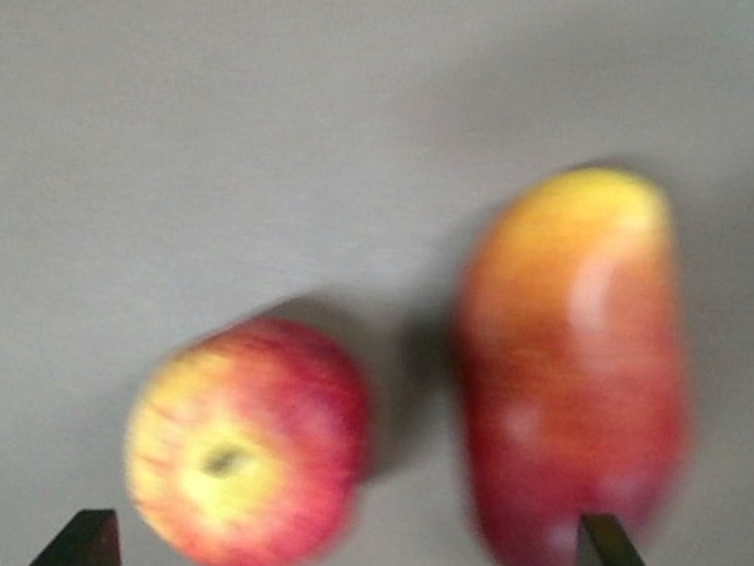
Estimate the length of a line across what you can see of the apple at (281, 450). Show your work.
True size ≈ 6.5 cm
Opposite edges: (131, 421), (363, 467)
Size in pixels = √((363 − 131)² + (467 − 421)²) = 237 px
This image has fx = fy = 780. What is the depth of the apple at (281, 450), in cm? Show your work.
Distance = focal length × true size ÷ size in pixels = 780 × 6.5 ÷ 237 = 21.4 cm
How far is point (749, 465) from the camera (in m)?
0.252
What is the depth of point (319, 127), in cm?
26.0
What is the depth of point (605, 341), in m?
0.204
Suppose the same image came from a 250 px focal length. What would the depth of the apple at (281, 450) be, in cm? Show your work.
Distance = focal length × true size ÷ size in pixels = 250 × 6.5 ÷ 237 = 6.9 cm
